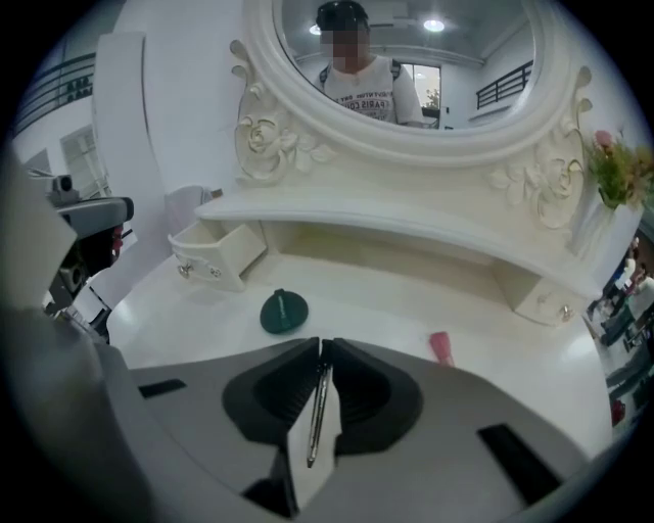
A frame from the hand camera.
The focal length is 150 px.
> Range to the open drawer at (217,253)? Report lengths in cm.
Approximately 16 cm
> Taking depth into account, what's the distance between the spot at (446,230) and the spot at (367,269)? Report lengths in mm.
Approximately 119 mm
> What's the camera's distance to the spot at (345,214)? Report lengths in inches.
Approximately 6 in
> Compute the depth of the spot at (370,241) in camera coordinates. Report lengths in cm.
Approximately 28 cm
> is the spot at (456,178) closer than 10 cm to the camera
No
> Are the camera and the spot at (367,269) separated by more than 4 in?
Yes
